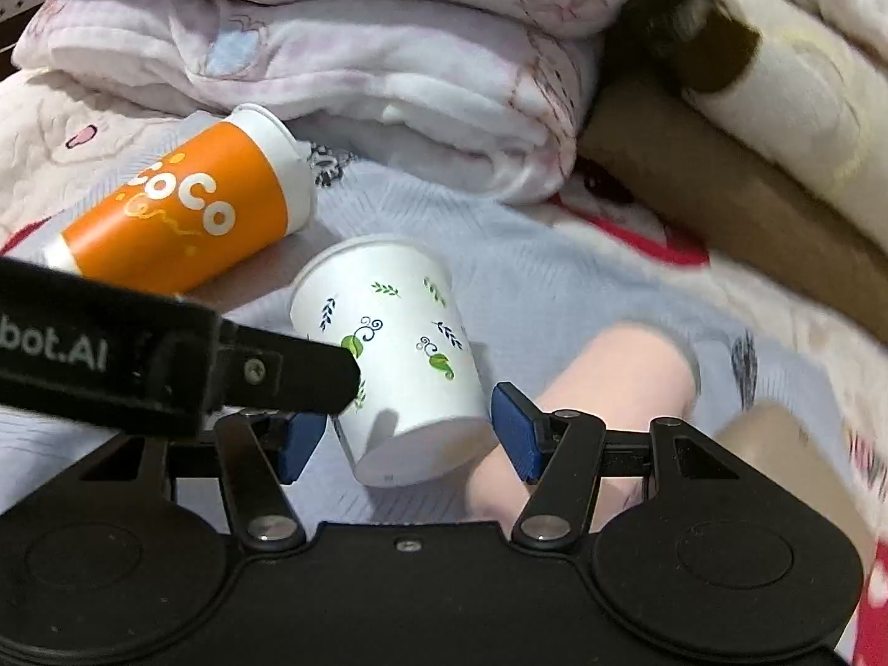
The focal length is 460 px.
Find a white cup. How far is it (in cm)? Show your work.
Location: (376, 297)
Edge pixels: (347, 241), (442, 474)
Apparent size = √((442 − 347)² + (474 − 241)²) = 252 px
True size ≈ 8.3 cm
Distance from the camera = focal length × true size ÷ apparent size = 460 × 8.3 ÷ 252 = 15.2 cm
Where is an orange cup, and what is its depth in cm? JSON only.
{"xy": [232, 190], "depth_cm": 20.6}
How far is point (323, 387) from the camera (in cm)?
9.4
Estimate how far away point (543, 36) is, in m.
0.302
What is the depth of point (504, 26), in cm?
28.2
